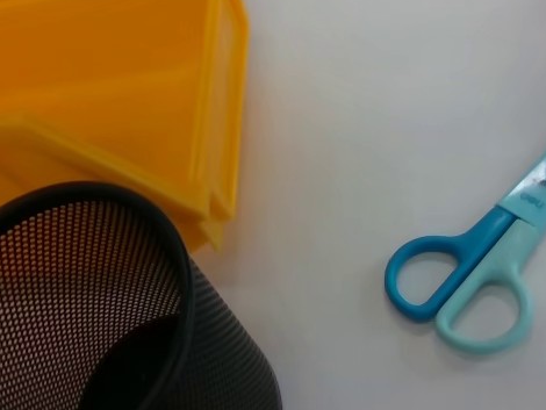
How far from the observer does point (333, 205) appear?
0.972 feet

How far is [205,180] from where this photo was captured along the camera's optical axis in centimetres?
24.3

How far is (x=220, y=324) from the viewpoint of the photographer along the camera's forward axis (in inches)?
7.94

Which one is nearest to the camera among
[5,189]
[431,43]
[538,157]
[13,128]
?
[13,128]

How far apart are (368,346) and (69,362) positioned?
0.109 meters

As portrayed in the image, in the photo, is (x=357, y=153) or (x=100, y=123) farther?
(x=100, y=123)

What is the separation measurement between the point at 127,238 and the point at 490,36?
19.4 centimetres

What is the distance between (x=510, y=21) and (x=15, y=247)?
0.234m

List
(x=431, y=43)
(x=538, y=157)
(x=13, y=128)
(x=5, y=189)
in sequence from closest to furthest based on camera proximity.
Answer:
1. (x=13, y=128)
2. (x=5, y=189)
3. (x=538, y=157)
4. (x=431, y=43)

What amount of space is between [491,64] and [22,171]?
7.99 inches

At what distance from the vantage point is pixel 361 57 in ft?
1.094

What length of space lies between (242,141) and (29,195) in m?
0.139

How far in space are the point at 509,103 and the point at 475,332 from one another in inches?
4.00

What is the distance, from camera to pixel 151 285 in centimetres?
25.6

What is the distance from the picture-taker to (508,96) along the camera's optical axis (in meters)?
0.303

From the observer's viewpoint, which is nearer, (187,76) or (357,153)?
(357,153)

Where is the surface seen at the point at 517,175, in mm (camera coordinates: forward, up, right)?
(283, 11, 95)

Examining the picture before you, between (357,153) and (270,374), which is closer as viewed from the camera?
(270,374)

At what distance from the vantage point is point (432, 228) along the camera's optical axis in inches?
11.02

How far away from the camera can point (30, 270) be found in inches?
8.66

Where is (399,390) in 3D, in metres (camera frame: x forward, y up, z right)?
(0.252, -0.065, 0.044)

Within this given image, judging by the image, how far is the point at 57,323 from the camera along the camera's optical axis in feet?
0.795

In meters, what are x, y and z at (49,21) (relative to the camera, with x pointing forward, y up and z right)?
(0.327, 0.086, -0.105)
